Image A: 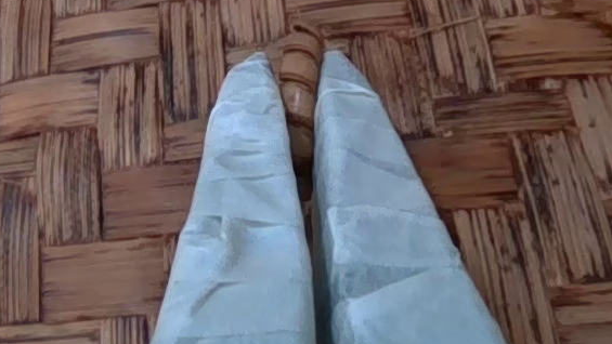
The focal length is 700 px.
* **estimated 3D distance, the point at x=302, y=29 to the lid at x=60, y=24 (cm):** 6.0
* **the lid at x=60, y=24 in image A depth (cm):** 16.5
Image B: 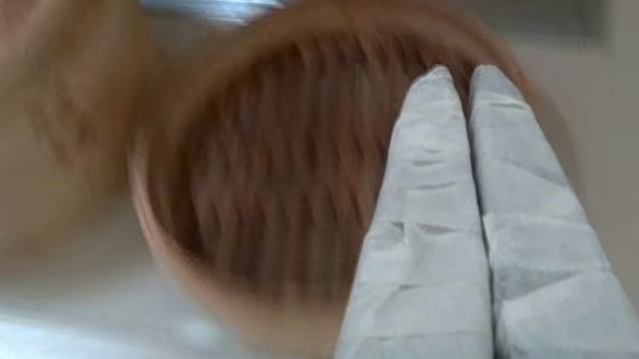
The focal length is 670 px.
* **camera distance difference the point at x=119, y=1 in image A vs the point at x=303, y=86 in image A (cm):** 3.1
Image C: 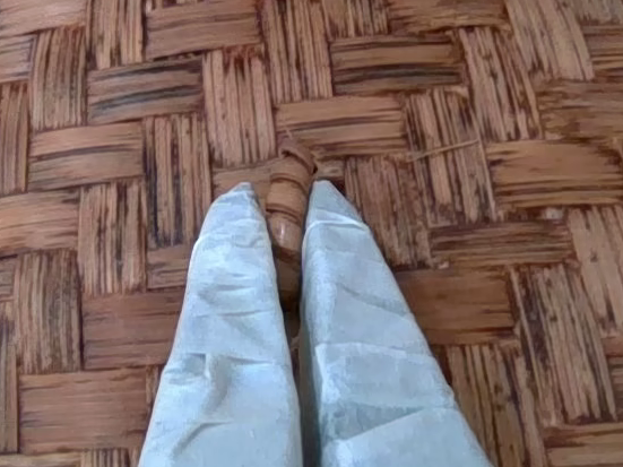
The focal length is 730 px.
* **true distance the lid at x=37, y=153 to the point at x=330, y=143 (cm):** 5.8
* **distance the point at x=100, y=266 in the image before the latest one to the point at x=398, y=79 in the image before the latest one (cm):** 25.9
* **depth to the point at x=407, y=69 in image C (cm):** 14.5
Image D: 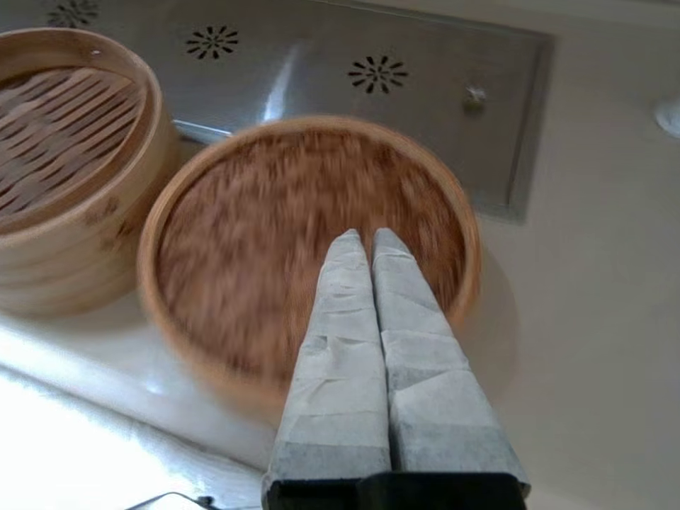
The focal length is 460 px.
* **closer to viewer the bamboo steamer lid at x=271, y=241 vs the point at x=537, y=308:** bamboo steamer lid at x=271, y=241
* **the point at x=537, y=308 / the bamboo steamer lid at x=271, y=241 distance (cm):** 27.6
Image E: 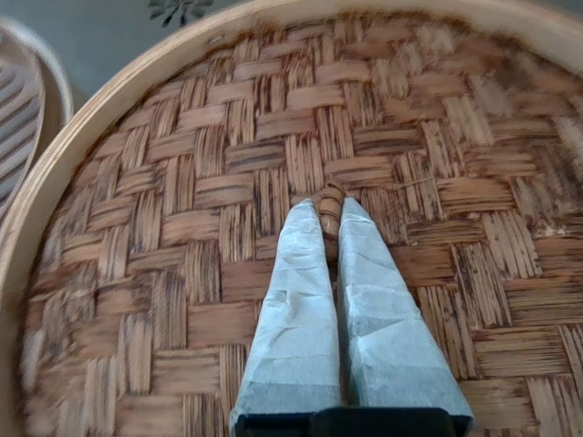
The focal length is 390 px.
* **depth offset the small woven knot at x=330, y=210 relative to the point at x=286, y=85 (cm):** -6.4
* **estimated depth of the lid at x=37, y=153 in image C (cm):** 14.2
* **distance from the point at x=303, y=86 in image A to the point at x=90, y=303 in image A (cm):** 6.0
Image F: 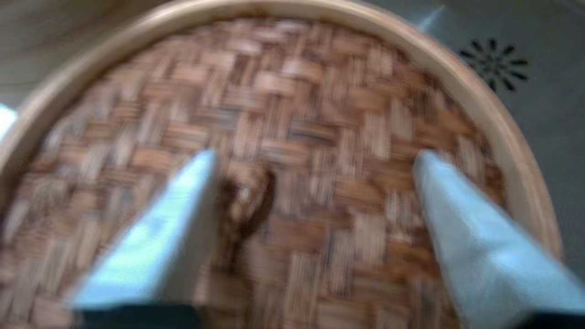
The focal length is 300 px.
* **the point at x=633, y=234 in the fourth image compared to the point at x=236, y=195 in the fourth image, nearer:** point at x=236, y=195 in the fourth image
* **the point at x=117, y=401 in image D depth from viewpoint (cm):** 41.9
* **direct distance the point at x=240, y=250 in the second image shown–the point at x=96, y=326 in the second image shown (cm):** 11.8
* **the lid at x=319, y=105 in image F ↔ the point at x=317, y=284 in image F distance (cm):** 8.6
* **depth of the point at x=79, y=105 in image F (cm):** 16.8
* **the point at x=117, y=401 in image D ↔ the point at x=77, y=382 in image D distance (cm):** 4.6
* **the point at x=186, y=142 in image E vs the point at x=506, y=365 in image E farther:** point at x=186, y=142 in image E
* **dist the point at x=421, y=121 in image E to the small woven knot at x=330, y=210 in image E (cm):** 7.6
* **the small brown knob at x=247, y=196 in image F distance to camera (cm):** 12.7
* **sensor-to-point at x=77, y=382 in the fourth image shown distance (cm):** 42.9
